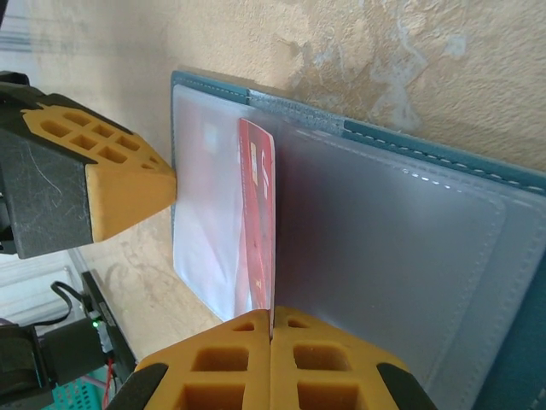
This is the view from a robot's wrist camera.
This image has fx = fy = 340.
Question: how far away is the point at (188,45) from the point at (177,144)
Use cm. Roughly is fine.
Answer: 4 centimetres

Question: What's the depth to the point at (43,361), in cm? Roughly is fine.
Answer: 35 centimetres

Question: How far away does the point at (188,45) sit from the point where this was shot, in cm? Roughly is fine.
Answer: 14 centimetres

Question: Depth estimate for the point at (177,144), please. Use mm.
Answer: 152 millimetres

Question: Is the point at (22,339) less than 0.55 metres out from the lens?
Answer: yes

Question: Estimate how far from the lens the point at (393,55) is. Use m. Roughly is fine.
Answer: 0.08 metres

